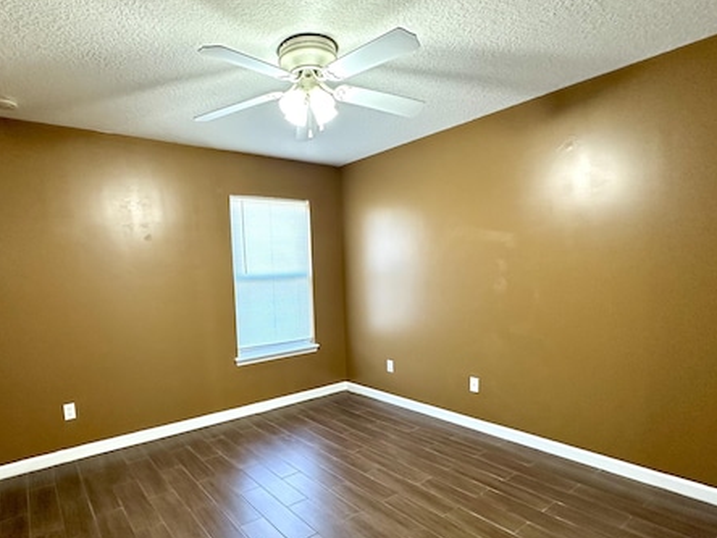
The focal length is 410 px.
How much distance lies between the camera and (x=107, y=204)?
10.0ft

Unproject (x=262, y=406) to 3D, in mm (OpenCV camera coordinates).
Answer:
(-974, 1374, 3872)

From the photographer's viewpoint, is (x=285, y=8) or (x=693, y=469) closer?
(x=285, y=8)

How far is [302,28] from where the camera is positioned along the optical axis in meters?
1.99

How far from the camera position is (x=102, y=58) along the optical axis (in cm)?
205

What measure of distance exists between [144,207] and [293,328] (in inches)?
73.1

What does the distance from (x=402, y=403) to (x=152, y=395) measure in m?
2.35

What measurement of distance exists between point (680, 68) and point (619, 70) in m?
0.30

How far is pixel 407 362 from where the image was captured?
4023 millimetres

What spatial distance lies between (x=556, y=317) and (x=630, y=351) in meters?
0.47

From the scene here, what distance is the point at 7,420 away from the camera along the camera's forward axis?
2.49 meters

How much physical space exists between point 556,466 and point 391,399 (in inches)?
64.8

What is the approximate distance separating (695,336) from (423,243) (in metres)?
1.97

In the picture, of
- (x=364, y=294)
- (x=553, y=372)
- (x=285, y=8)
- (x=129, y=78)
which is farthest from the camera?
(x=364, y=294)

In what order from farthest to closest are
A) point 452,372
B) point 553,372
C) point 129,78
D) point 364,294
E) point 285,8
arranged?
point 364,294
point 452,372
point 553,372
point 129,78
point 285,8

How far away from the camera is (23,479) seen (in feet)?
8.10

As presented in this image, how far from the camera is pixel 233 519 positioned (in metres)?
2.11

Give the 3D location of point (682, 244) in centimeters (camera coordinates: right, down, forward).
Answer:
(178, -11, 258)

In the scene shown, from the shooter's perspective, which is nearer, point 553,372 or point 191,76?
point 191,76

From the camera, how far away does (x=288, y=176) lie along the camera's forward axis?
421cm

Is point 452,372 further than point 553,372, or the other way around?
point 452,372

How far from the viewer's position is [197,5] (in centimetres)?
175

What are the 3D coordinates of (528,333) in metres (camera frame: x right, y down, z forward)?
(1.23, 0.50, 3.21)
